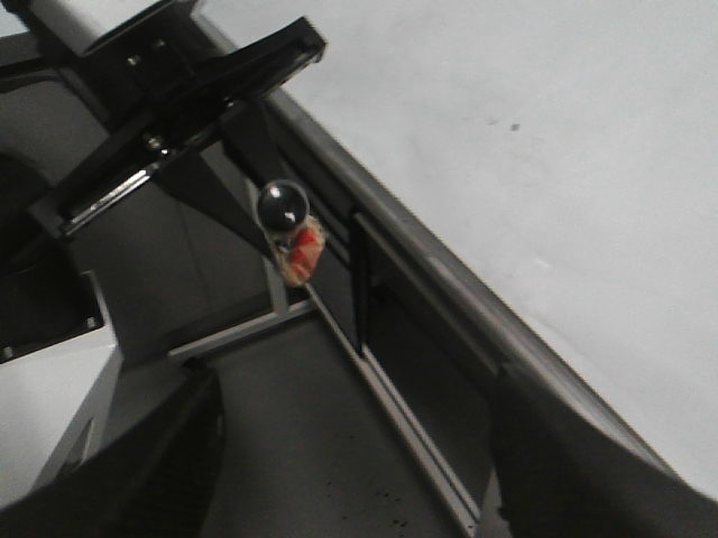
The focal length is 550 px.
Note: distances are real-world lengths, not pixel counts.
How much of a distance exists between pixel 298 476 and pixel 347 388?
21.8 cm

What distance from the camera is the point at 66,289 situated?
1.571 feet

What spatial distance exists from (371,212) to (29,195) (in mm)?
271

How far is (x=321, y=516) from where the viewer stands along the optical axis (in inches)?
43.16

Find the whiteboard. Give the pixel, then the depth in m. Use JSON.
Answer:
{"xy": [505, 112], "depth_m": 0.406}

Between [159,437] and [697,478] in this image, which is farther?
[697,478]

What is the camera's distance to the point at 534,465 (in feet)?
0.296

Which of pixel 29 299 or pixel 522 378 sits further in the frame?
pixel 29 299

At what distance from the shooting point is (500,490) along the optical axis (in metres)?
0.108

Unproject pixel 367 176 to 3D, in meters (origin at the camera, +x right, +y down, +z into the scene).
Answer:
(0.004, -0.074, 0.499)

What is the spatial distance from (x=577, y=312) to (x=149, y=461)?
300 mm

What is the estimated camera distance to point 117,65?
0.222 metres

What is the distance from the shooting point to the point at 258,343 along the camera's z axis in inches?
55.44

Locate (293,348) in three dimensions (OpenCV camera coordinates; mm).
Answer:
(-176, 229, 1382)

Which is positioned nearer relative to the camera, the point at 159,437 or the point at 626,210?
the point at 159,437

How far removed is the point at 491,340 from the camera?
38.0 cm

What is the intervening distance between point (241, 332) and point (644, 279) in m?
1.201

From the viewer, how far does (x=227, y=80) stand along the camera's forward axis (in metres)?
0.236
